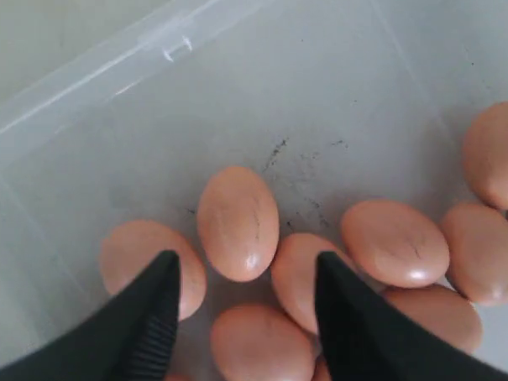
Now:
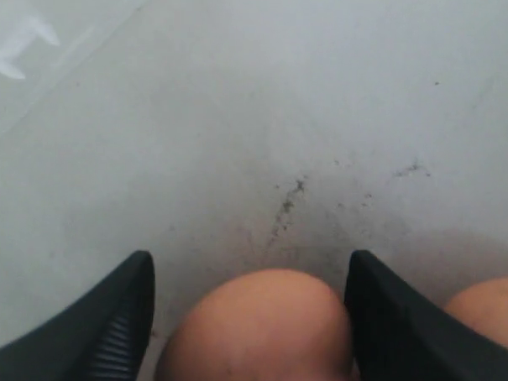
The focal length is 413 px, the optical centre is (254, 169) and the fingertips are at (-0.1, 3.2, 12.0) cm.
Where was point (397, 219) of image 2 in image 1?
[329, 167]
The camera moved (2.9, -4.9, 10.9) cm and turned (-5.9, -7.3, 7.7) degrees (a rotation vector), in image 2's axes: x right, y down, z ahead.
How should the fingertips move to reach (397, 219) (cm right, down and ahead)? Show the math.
In image 1: (329, 167)
Lens distortion: small
Corrected for the turn = (329, 167) rotated by (5.9, 7.3, -7.7) degrees = (382, 110)
Disparity in y = 110 - 219 = -109 px
Pixels from centre = 110 - 169 = -59 px
Depth = (focal length · move down - pixels from centre · move ahead) / disparity = (413 · (-4.9) - (-59) · 10.9) / (-109) = (-2023.7 - (-643.1)) / (-109) = -1380.6 / (-109) = 12.7 cm
Right of the camera = (x - centre x) · depth / focal length = (397 - 254) · 12.7 / 413 = 4.4 cm
Down from the camera = (y - centre y) · depth / focal length = (219 - 169) · 12.7 / 413 = 1.5 cm
Offset = (right, down, depth) - fingertips = (4.4, 1.5, 12.7) - (-0.1, 3.2, 12.0) = (4.5, -1.7, 0.7) cm
Would closing now pinch that exact spot? maybe
